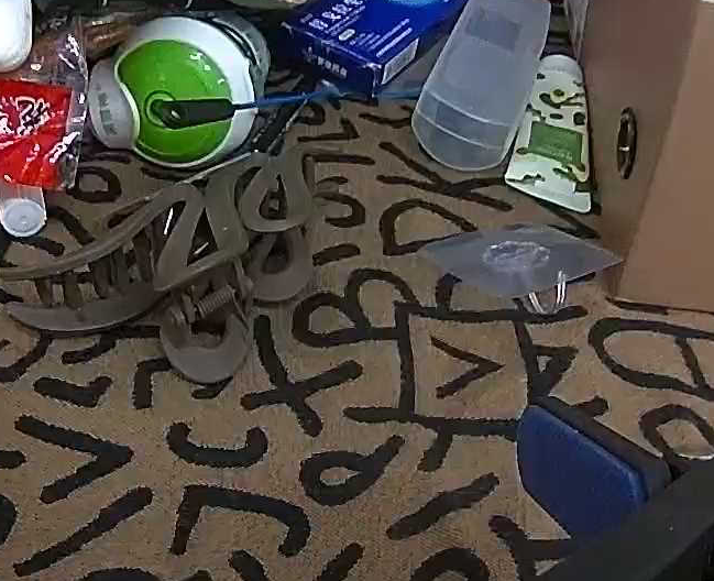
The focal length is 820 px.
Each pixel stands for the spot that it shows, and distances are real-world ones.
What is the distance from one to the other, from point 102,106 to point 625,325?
0.702 feet

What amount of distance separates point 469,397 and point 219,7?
8.06 inches

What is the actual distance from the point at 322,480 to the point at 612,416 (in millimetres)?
92

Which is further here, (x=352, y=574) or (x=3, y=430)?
(x=3, y=430)

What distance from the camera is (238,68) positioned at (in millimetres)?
303

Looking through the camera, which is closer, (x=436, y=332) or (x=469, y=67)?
(x=436, y=332)

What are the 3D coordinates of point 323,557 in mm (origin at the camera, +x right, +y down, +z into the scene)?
(-7, 67, 201)

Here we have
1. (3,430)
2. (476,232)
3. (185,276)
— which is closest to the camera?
(3,430)

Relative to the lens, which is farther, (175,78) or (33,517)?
(175,78)

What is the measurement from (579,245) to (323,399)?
0.117 meters

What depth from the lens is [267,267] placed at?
0.891 ft

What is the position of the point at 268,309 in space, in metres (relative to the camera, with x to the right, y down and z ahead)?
(-0.028, 0.006, 0.266)

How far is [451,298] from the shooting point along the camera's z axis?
11.07 inches

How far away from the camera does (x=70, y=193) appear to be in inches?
11.84

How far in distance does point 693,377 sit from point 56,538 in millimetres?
203

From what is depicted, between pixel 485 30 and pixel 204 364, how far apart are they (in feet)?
0.731

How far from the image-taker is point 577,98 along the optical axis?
14.77 inches

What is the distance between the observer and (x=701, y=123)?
0.239m

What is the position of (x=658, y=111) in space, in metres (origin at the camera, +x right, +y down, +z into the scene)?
(0.100, -0.056, 0.253)

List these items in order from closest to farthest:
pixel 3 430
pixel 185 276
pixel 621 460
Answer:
pixel 621 460, pixel 3 430, pixel 185 276

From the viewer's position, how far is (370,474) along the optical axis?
0.727 ft

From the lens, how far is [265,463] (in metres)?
0.221

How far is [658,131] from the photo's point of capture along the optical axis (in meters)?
0.252
